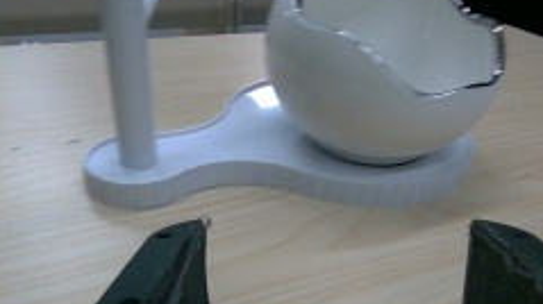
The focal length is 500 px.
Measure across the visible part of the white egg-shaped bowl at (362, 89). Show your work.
Actual size ≈ 12.6 cm
Edges: (270, 17), (488, 108)
Apparent size = √((488 - 270)² + (108 - 17)²) = 236 px
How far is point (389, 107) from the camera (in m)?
0.241
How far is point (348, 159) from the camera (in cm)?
28.6
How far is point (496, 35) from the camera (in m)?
0.281
